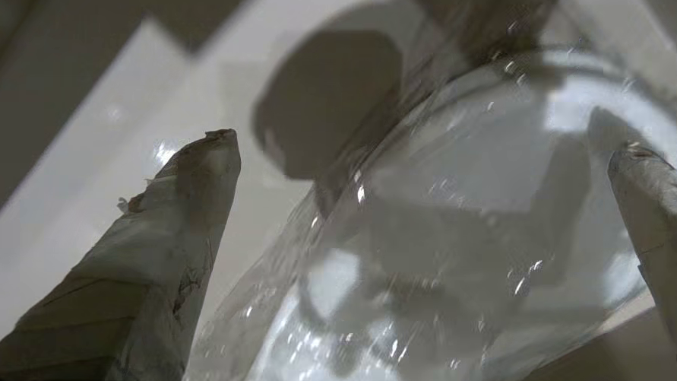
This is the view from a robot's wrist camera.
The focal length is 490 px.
The camera is separated from the surface at x=506, y=200 by 6.3 inches.
The camera is separated from the drawer @ x=238, y=95 by 6.6 inches.
The camera is separated from the surface at x=673, y=146 by 5.7 inches.
